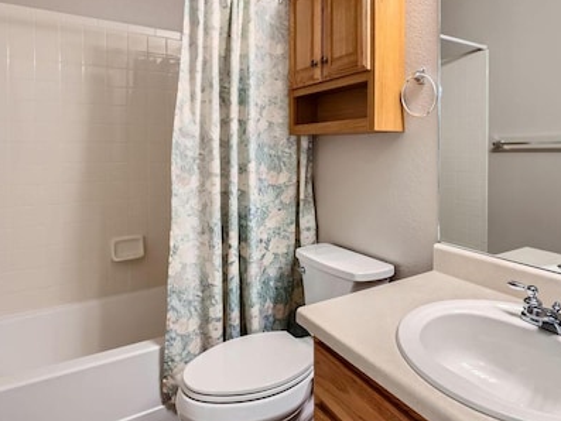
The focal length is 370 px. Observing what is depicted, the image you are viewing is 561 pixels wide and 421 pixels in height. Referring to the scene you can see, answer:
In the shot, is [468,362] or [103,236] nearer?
[468,362]

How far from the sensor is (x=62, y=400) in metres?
1.56

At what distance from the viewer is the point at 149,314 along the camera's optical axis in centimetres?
241

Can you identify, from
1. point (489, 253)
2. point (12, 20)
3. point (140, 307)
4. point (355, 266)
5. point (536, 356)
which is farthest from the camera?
point (140, 307)

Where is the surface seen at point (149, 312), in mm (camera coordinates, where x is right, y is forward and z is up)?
(-792, 2409, -610)

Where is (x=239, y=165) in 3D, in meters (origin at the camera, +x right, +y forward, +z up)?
(-0.18, 1.72, 0.22)

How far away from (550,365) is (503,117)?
67 centimetres

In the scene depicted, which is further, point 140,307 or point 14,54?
point 140,307

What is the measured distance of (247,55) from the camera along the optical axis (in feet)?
5.32

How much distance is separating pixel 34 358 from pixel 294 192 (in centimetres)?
162

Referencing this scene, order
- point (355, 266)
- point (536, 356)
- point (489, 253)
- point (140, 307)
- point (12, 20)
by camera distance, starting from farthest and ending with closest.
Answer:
point (140, 307) → point (12, 20) → point (355, 266) → point (489, 253) → point (536, 356)

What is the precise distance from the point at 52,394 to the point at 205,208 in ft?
2.90

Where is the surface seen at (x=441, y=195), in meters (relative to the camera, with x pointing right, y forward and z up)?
(0.56, 1.23, 0.06)

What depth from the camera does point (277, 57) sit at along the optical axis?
1.69 meters

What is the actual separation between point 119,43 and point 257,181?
1.30 metres

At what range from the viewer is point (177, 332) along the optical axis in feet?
5.45

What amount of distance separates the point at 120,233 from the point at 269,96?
1293 mm

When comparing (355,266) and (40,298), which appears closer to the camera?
(355,266)

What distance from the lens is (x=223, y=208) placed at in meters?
1.75

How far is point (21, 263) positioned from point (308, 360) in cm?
165

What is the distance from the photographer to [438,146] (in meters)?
1.22

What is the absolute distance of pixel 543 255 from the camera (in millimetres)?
981

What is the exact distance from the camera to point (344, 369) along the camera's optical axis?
2.89ft
